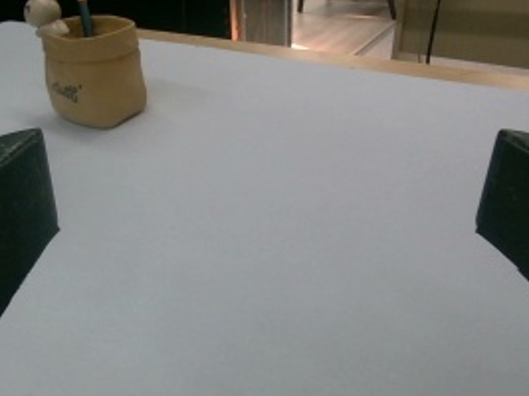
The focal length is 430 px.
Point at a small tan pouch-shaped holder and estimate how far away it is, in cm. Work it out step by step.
Position in the image: (94, 64)
Opposite edges: (45, 77), (140, 68)
Span in the image = √((140 − 45)² + (77 − 68)²) = 95 px
Physical span ≈ 7.7 cm
Depth = focal length × physical span / span in the image = 430 × 7.7 / 95 = 34.9 cm
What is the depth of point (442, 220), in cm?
23.8
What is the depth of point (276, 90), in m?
0.411
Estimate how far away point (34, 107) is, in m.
0.404
